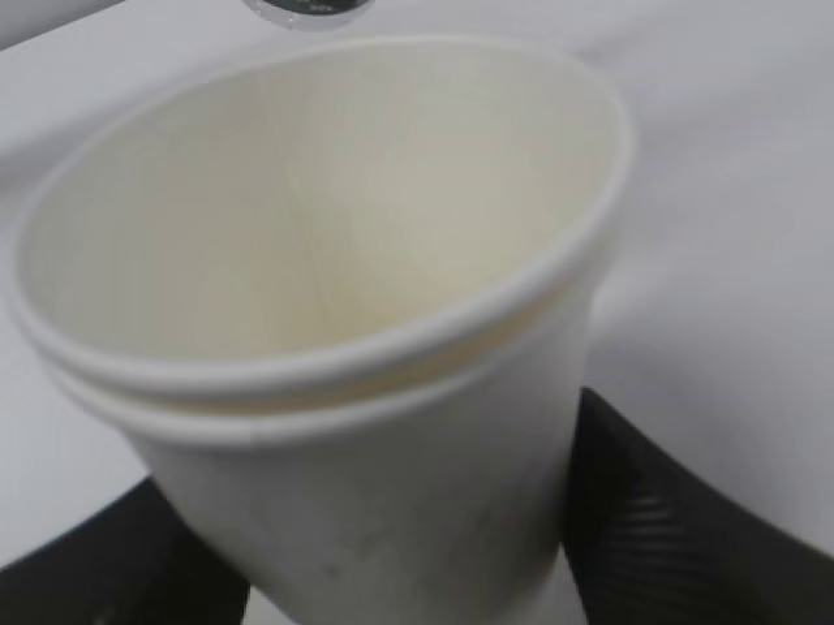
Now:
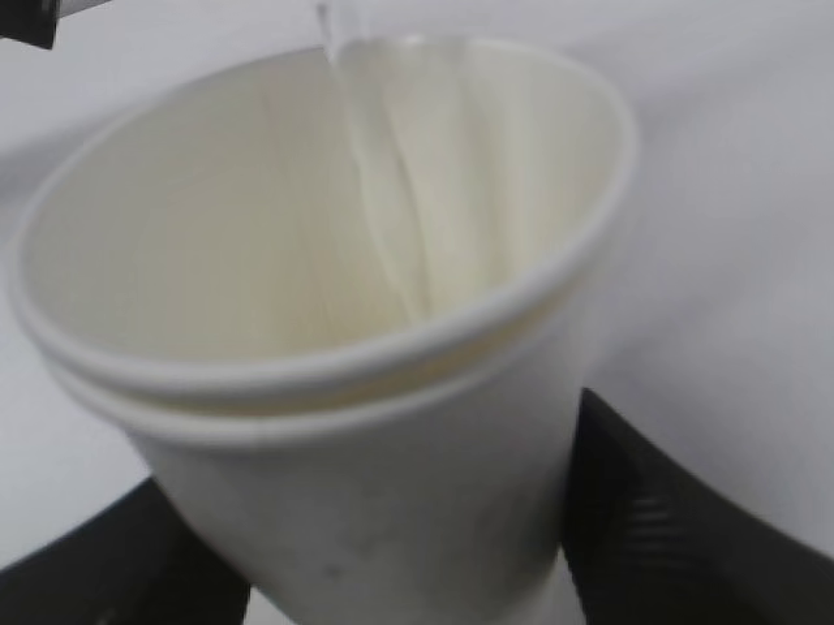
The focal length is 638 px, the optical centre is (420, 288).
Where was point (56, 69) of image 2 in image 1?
[44, 79]
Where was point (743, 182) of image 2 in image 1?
[708, 131]
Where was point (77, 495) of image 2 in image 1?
[82, 455]
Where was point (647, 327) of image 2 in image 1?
[620, 265]
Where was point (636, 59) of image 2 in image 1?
[604, 28]
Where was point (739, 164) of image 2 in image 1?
[704, 115]
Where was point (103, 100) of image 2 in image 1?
[91, 103]
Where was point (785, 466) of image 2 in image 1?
[752, 376]
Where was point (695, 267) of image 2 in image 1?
[664, 209]
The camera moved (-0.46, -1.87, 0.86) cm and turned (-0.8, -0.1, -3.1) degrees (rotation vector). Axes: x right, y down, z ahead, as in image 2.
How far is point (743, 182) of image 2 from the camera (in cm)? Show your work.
Match in image 1: (708, 131)
Lens distortion: small
With the camera's turn undone = (708, 131) rotated by (0.8, 0.1, 3.1) degrees = (719, 137)
Parallax in y = 137 - 182 = -45 px
Pixels from centre = 137 - 288 = -151 px
Depth = (focal length * move down - pixels from centre * move ahead) / parallax = (638 * (-1.87) - (-151) * 0.86) / (-45) = (-1193.06 - (-129.86)) / (-45) = -1063.2 / (-45) = 23.6 cm
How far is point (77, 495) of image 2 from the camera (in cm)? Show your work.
Match in image 1: (82, 455)
Lens distortion: small
With the camera's turn undone = (82, 455) rotated by (0.8, 0.1, 3.1) degrees = (76, 427)
Parallax in y = 427 - 495 = -68 px
Pixels from centre = 427 - 288 = 139 px
Depth = (focal length * move down - pixels from centre * move ahead) / parallax = (638 * (-1.87) - 139 * 0.86) / (-68) = (-1193.06 - 119.54) / (-68) = -1312.6 / (-68) = 19.3 cm
